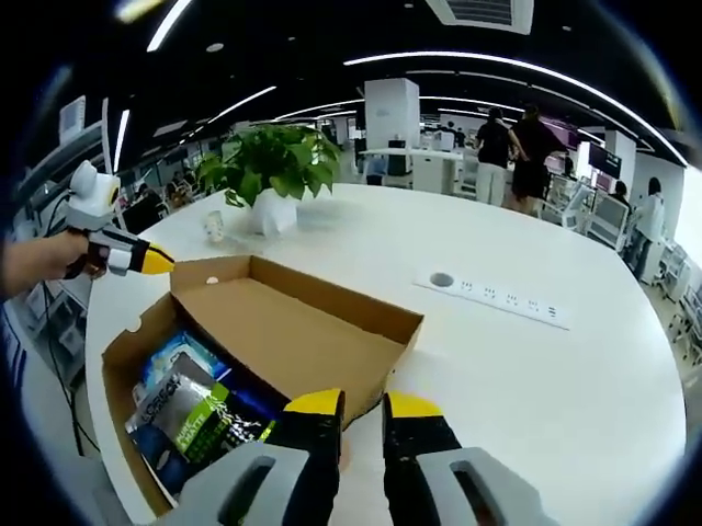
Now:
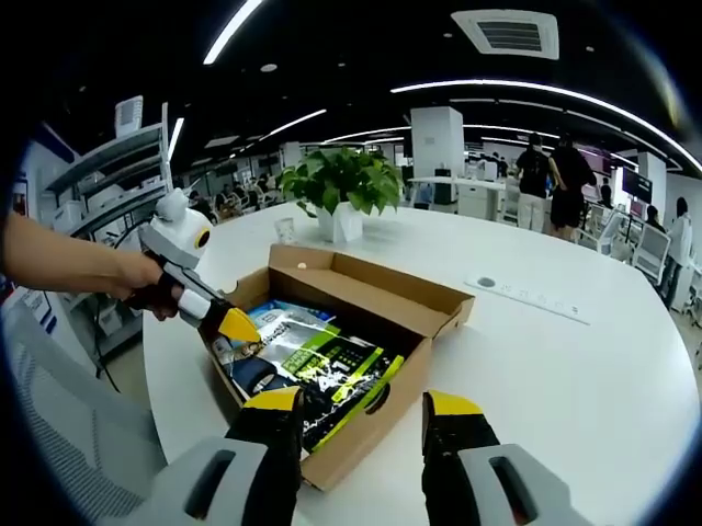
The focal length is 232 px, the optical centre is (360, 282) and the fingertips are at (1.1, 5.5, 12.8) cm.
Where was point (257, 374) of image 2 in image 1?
[156, 448]
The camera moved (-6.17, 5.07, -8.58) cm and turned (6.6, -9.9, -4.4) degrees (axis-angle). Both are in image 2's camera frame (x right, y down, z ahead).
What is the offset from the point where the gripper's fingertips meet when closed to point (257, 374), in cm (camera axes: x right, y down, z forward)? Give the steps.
Same point in image 1: (156, 448)
Lens distortion: too large to triangulate
Depth ≈ 19.5 cm
Right of the camera ≈ -9.9 cm
Down from the camera ≈ 8.8 cm
From the fingertips = (right, down, depth) - fingertips = (-9.9, 8.8, 19.5) - (1.1, 5.5, 12.8) = (-11.0, 3.3, 6.7) cm
Between the fingers? no
